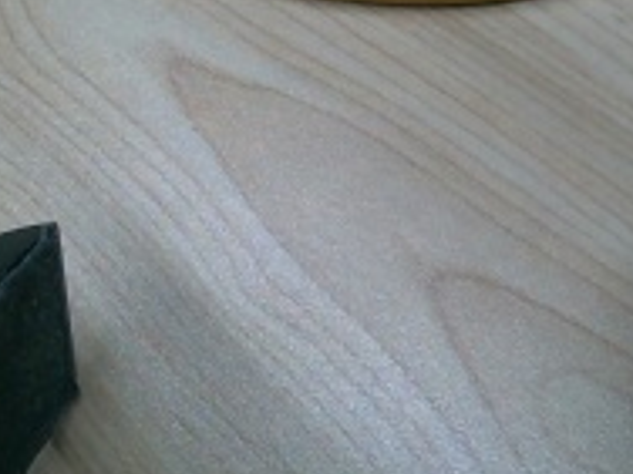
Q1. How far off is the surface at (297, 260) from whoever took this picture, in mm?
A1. That's 109 mm.

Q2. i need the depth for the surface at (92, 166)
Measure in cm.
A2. Roughly 11.7 cm from the viewpoint.

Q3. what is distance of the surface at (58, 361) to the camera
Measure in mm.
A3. Around 85 mm.

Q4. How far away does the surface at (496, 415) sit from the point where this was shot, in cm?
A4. I'd estimate 9.9 cm.

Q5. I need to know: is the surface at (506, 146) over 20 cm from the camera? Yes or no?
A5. no

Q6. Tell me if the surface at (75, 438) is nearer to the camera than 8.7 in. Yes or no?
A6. yes

